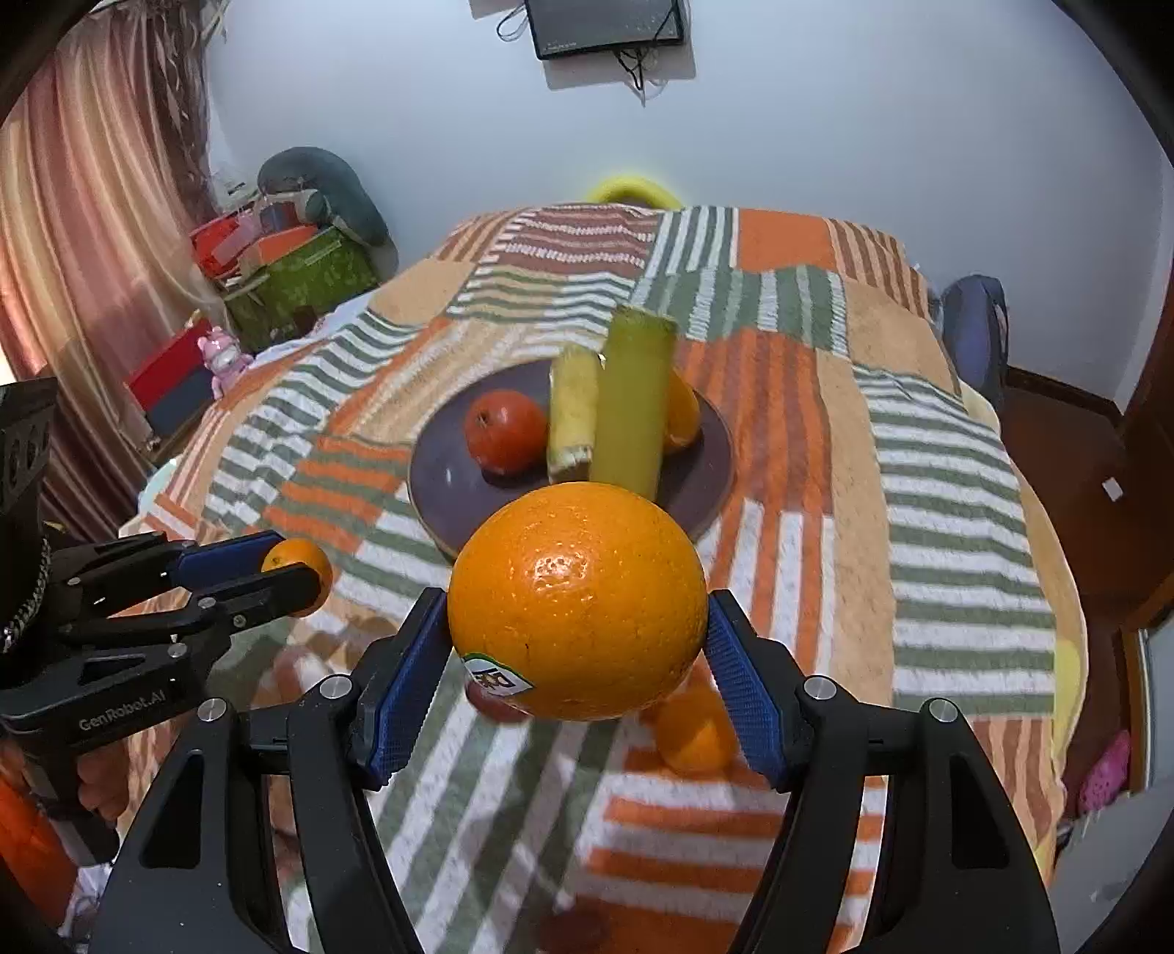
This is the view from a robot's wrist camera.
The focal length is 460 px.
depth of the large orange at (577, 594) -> 9.3 cm
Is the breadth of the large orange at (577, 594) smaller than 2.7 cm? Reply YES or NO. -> NO
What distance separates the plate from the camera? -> 26.0 cm
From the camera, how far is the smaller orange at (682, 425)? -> 24.9 cm
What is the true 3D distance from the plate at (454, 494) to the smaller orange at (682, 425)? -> 13.7 cm
